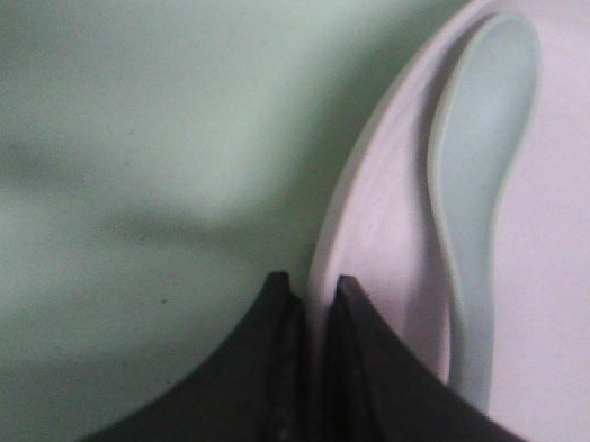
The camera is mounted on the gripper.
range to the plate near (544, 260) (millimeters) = 186
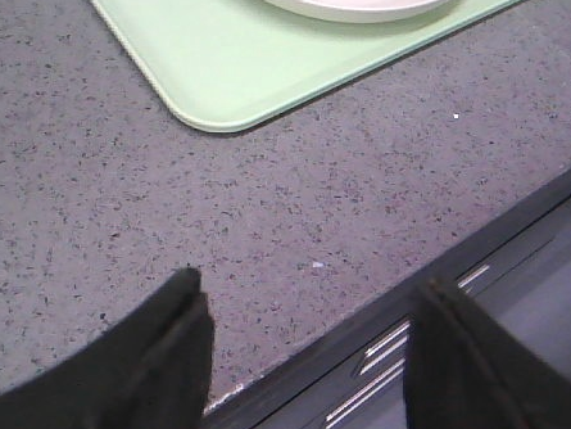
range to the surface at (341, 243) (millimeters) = 328
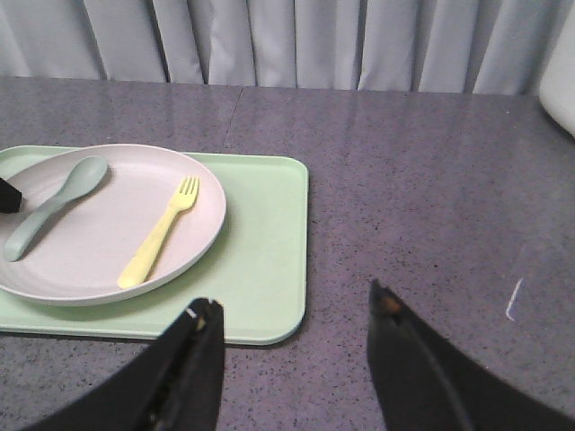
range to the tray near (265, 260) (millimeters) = 408
